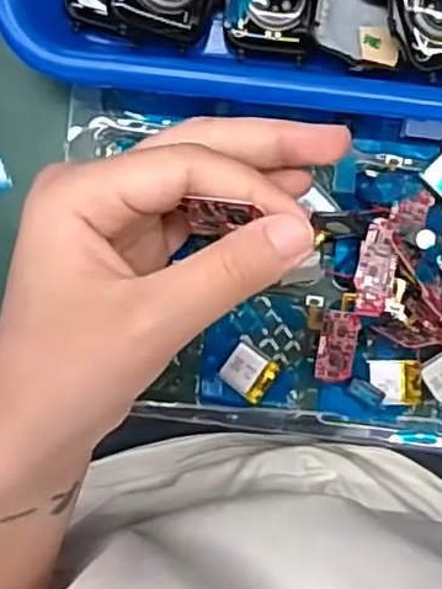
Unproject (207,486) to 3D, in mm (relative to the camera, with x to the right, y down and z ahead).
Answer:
(-7, 113, 428)

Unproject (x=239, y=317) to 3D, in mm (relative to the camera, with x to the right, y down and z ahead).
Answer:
(8, 10, 301)

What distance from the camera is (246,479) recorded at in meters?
0.415

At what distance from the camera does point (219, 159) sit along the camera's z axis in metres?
0.212

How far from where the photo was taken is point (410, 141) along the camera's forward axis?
29.3 cm

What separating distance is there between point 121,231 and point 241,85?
0.302ft

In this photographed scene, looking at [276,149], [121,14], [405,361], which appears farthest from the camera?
[405,361]

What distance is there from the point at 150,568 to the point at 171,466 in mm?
148

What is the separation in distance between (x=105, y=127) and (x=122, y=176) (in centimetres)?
8.4

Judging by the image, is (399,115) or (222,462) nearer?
(399,115)

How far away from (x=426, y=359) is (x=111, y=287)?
14.8 centimetres

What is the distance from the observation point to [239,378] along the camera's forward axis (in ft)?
0.970

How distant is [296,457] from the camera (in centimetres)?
42.8

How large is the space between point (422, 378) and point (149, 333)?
138mm

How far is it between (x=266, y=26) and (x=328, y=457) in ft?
0.853

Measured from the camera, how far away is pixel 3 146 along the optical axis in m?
0.305

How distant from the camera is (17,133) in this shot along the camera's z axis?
30.1cm

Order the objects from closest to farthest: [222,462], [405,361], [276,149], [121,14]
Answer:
[276,149]
[121,14]
[405,361]
[222,462]

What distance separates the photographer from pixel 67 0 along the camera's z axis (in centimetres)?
27.6

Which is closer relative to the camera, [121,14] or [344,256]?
[121,14]

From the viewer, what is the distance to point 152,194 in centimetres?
21.1

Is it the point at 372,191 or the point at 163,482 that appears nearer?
the point at 372,191

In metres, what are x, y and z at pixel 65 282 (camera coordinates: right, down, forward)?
(-0.043, -0.003, 0.208)
